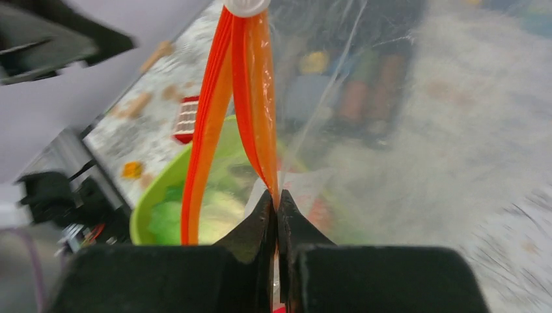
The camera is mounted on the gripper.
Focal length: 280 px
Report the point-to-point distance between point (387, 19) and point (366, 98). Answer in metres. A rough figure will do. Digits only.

0.18

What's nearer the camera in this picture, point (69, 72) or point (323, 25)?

point (323, 25)

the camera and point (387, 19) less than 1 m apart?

Yes.

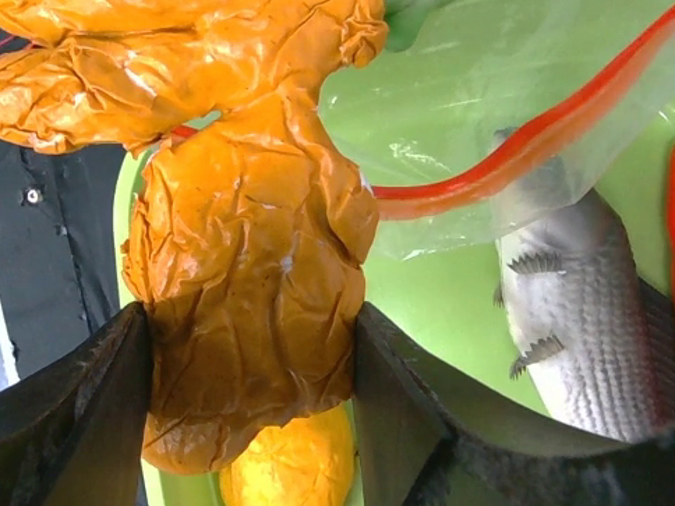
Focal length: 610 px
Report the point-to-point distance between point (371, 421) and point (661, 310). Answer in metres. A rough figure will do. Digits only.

0.22

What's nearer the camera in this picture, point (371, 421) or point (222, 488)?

point (371, 421)

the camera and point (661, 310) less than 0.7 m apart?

Yes.

